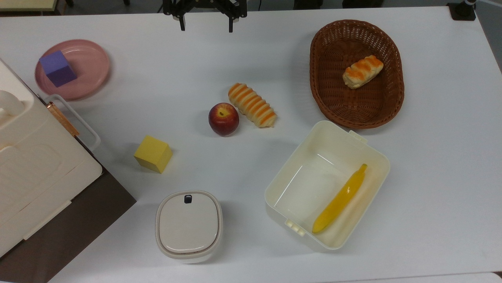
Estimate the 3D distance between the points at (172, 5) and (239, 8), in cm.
12.2
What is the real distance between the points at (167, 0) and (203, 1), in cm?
6.3
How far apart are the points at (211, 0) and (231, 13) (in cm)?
5.3
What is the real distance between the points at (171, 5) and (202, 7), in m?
0.058
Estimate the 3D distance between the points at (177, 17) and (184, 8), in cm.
4.1
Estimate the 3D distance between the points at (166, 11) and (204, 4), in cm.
7.0
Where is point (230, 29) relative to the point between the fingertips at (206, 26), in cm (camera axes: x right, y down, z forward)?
4.8, 0.8, -0.7
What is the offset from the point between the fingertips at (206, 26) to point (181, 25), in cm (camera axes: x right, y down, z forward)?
-4.5, 0.4, -2.1
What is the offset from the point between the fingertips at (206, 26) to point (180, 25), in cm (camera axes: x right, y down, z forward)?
-4.6, 0.5, -2.1
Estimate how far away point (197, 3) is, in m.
0.603
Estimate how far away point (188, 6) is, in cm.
61.0
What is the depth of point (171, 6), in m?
0.632
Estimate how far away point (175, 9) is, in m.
0.633
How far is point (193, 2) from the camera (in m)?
0.600
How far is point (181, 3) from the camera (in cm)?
62.5
